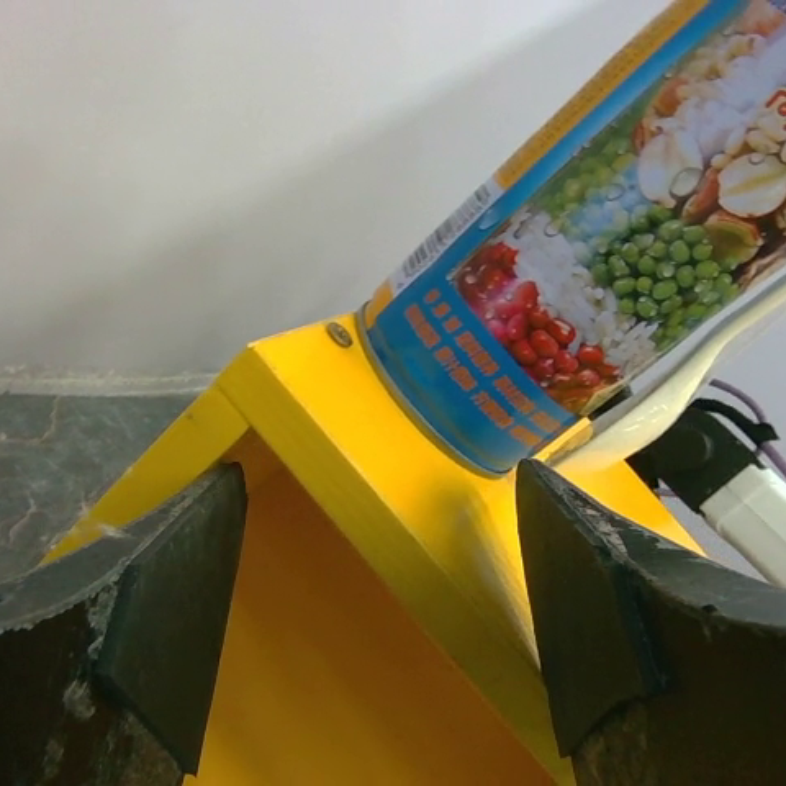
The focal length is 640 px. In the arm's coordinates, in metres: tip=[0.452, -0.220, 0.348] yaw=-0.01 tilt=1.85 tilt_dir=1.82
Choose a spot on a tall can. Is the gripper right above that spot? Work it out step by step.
Tall can: pixel (734, 138)
Spot straight below the gripper: (376, 474)
Offset right in the picture ≈ 0.006 m
Offset up in the picture ≈ 0.013 m
Picture right, in the arm's axes = (cos(yaw), sin(yaw)) = (cos(-0.01), sin(-0.01)) = (1.000, -0.010)
Picture up, in the arm's axes = (-sin(yaw), cos(yaw)) = (0.010, 1.000)
Move = offset right × picture right + offset up × picture up = 0.006 × (1.000, -0.010) + 0.013 × (0.010, 1.000) = (0.006, 0.013) m
Target = tip + move = (0.452, -0.220) + (0.006, 0.013) = (0.458, -0.207) m
Length of the move = √(0.006² + 0.013²) = 0.014 m
Lined up (within 0.02 m)? 0.014 < 0.02, so yes
